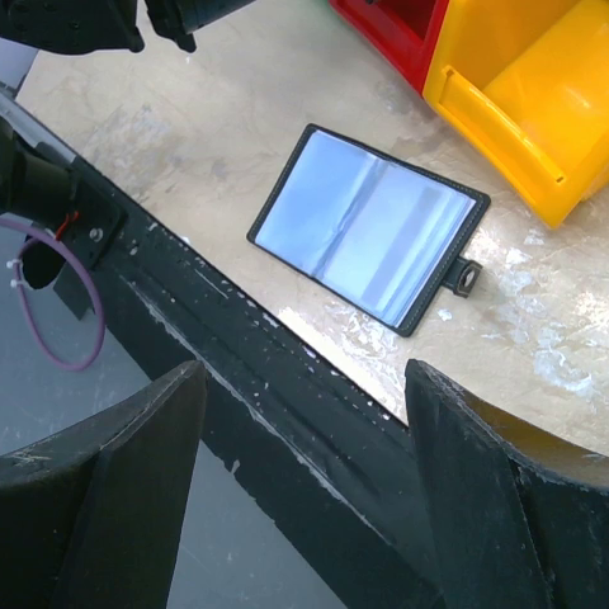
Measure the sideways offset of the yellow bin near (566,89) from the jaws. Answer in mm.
Right by 155 millimeters.
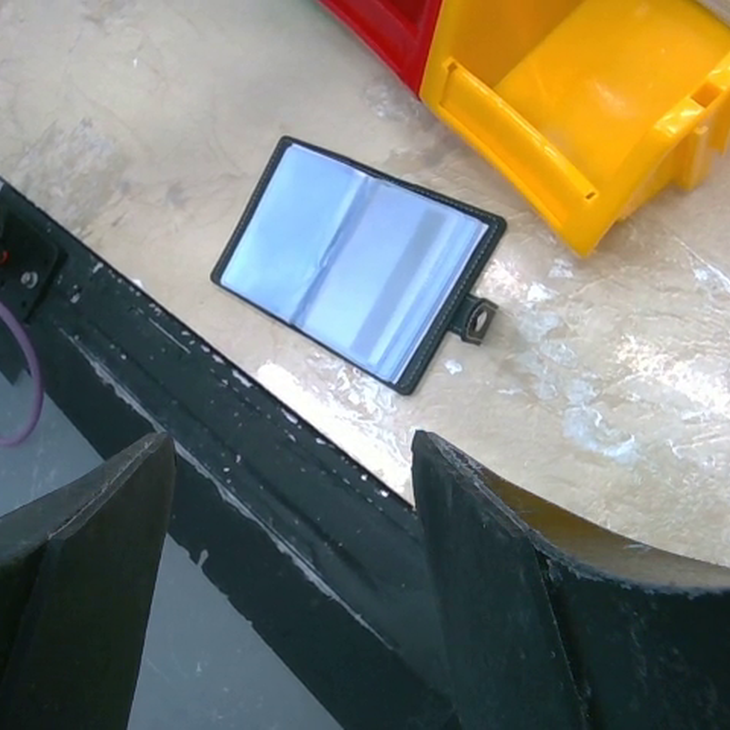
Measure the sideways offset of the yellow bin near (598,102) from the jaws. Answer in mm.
Right by 146 millimeters.
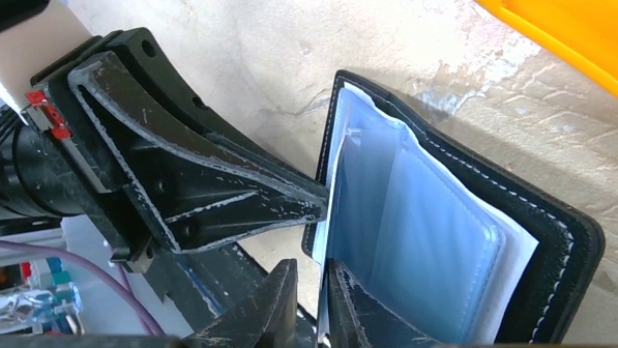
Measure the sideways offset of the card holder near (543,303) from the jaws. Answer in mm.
Right by 73 millimeters.
